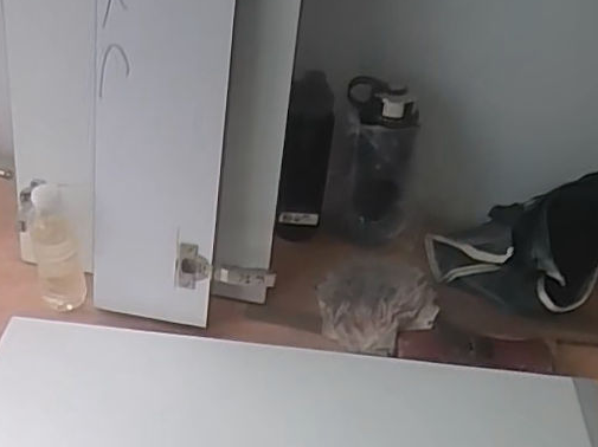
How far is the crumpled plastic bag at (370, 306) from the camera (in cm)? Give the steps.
Edges: (319, 306), (438, 306)
Actual size: about 16.4 cm
Size in the image = 438 - 319 = 119 px
Focal length: about 670 px
Depth = focal length * actual size / size in the image = 670 * 16.4 / 119 = 92.3 cm
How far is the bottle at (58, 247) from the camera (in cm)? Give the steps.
Edges: (43, 182), (69, 311)
Actual size: about 16.5 cm
Size in the image = sqrt((69 - 43)^2 + (311 - 182)^2) = 132 px
Depth = focal length * actual size / size in the image = 670 * 16.5 / 132 = 83.8 cm
